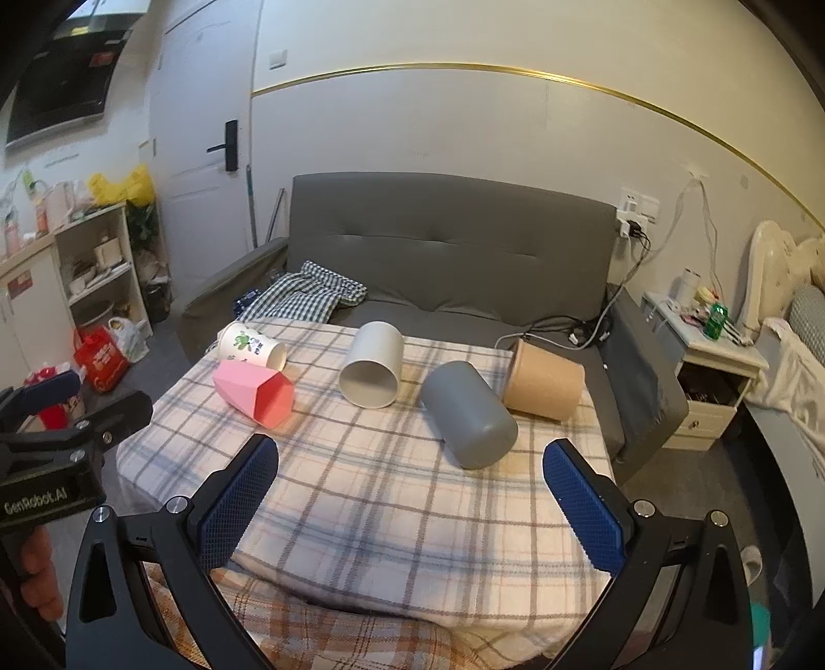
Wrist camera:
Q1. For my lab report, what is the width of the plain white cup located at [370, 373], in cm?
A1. The plain white cup located at [370, 373]: about 6 centimeters.

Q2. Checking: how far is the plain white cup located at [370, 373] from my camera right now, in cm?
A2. About 40 centimeters.

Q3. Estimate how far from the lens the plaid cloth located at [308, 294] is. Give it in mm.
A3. 1016 millimeters or so.

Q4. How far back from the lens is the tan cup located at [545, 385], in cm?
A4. Depth: 33 centimeters.

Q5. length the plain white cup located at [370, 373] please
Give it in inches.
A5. Roughly 4 inches.

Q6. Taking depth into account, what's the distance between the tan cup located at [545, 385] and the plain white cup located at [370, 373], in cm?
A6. Around 21 centimeters, point to point.

